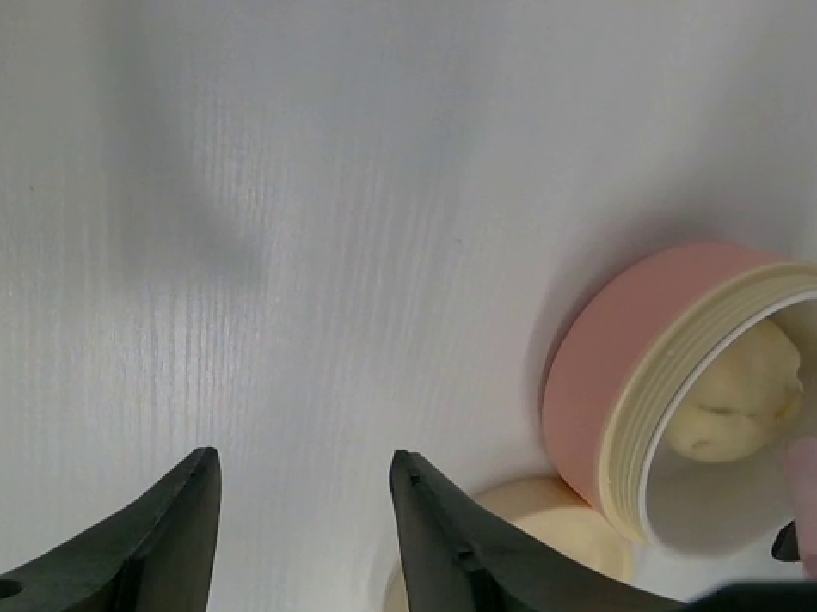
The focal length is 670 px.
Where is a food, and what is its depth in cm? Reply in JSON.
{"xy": [742, 401], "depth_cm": 23.5}
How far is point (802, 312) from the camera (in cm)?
23.3
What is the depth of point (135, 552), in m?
0.087
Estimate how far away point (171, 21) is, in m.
0.166
